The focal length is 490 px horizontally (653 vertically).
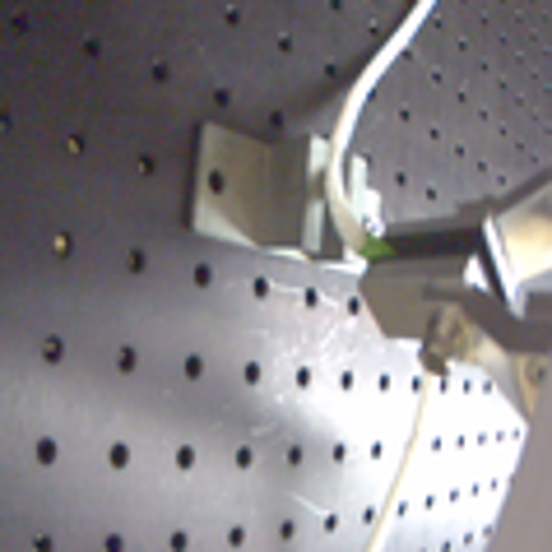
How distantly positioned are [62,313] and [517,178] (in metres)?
0.285

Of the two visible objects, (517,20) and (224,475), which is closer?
(224,475)

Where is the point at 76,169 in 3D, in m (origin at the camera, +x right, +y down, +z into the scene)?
(-0.063, -0.026, 0.145)

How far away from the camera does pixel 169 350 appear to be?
0.165 m

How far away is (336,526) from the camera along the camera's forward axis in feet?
0.697

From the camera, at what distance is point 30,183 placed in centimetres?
13.7

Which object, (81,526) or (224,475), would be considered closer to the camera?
(81,526)

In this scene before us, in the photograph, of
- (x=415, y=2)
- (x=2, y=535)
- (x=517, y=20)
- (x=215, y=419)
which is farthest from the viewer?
(x=517, y=20)

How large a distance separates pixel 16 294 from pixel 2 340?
0.038ft

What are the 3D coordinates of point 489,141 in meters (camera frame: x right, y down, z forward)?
(0.132, -0.063, 0.279)

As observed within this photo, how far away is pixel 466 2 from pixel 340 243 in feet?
0.580

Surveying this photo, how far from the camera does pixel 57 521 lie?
14.3 cm

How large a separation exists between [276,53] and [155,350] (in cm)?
9.8

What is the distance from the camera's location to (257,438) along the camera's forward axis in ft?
0.612

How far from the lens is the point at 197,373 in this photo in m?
0.174

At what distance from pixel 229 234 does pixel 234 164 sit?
0.019 m

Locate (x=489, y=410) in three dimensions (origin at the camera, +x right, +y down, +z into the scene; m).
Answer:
(0.136, 0.064, 0.286)

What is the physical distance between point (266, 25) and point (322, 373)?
0.362 feet

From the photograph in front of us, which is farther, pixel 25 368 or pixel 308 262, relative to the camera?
pixel 308 262

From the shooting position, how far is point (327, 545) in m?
0.209

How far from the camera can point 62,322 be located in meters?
0.144

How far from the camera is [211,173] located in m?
0.175

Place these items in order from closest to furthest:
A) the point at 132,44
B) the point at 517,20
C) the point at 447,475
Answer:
the point at 132,44
the point at 447,475
the point at 517,20
